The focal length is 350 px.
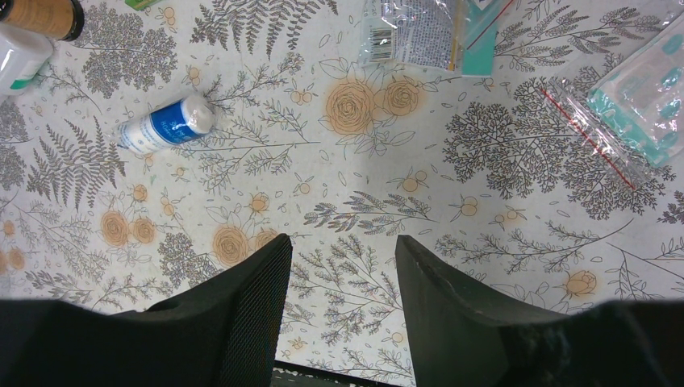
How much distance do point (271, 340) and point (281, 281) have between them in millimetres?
22

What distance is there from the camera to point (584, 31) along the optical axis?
0.23m

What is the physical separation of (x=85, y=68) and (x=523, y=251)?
447 mm

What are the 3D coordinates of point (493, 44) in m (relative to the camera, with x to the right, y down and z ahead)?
(0.103, -0.106, 0.241)

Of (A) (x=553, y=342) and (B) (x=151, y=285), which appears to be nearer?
(A) (x=553, y=342)

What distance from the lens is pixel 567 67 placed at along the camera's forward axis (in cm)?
23.1

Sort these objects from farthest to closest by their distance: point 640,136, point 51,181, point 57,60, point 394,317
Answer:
point 51,181
point 57,60
point 394,317
point 640,136

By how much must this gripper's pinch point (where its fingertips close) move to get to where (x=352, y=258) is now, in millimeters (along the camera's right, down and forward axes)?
(6, 33, 147)

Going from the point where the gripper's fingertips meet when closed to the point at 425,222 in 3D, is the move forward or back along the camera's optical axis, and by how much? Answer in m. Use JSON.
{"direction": "forward", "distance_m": 0.124}

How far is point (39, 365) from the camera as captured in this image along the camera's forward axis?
0.108 feet

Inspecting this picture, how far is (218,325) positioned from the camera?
0.07m

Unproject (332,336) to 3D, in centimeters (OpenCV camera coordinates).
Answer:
(-1.1, 12.5, 31.2)

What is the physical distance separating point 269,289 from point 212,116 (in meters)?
0.24

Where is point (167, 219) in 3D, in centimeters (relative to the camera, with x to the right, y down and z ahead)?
(-18.0, 2.2, 35.0)

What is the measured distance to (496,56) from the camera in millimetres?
243

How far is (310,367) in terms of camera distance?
0.32 m

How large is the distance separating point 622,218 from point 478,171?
0.10m

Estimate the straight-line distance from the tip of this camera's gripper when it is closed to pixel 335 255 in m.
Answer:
0.15

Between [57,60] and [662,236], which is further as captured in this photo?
[57,60]

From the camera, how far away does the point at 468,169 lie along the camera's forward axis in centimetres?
25.9

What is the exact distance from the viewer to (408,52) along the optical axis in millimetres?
243

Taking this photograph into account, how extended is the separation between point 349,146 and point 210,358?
0.23 meters

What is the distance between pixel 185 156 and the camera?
33.3cm

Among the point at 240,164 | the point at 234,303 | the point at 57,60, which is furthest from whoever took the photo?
the point at 57,60

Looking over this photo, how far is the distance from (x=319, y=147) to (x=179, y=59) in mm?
161

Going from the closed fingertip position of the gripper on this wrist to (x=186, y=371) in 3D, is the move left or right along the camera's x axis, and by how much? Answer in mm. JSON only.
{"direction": "left", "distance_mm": 26}

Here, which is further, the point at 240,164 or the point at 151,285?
the point at 151,285
